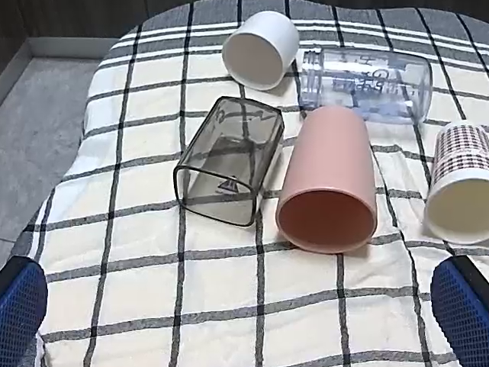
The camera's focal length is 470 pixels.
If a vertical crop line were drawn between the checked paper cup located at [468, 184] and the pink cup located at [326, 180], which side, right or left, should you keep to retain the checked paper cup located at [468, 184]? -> right
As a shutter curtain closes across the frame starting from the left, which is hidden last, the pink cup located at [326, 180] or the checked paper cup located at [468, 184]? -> the checked paper cup
